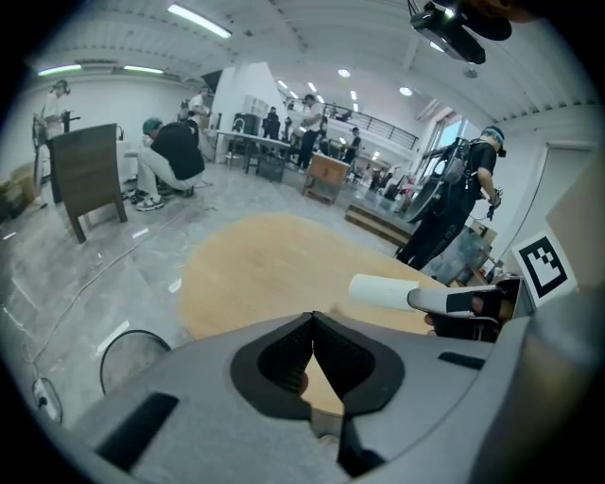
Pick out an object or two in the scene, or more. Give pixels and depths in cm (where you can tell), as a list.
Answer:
- bin (131, 357)
- paper (382, 289): 18.6 cm
- wooden chair (87, 174)

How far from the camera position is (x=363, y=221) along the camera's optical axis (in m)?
2.027

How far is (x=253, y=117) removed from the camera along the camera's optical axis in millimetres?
2615

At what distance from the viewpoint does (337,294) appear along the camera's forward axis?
0.280 m

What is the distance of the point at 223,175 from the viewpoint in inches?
82.98

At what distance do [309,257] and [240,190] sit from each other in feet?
6.047

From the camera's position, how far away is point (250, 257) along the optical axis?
28.7cm

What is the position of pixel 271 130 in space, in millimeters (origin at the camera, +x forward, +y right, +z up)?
(2782, -853, 2583)

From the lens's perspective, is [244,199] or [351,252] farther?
[244,199]

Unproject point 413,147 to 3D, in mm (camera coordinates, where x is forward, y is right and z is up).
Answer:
(3553, 3439, 3083)

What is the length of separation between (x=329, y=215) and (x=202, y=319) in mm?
1996

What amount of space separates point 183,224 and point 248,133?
119.36 inches

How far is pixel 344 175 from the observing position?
6.866 ft

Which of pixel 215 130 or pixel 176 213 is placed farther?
pixel 215 130

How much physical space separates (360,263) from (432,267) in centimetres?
195.7

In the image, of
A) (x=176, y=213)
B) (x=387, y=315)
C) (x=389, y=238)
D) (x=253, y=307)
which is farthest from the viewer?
(x=389, y=238)

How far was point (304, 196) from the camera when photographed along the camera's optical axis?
8.025ft

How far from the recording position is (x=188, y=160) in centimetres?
90.5
